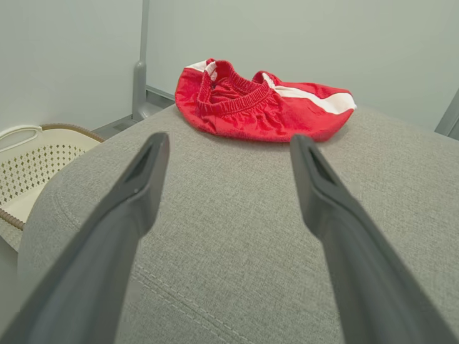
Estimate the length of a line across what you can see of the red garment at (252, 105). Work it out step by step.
Physical span ≈ 22.0 cm
Endpoints: (177, 87), (341, 127)
Span in pixels = √((341 - 177)² + (127 - 87)²) = 169 px
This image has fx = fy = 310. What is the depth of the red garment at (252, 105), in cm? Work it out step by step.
Depth = focal length · physical span / span in pixels = 310 · 22.0 / 169 = 40.4 cm
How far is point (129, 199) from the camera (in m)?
0.077
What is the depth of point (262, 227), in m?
0.262
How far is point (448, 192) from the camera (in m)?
0.333
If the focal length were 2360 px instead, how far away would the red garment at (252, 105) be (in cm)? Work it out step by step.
Depth = focal length · physical span / span in pixels = 2360 · 22.0 / 169 = 307.2 cm
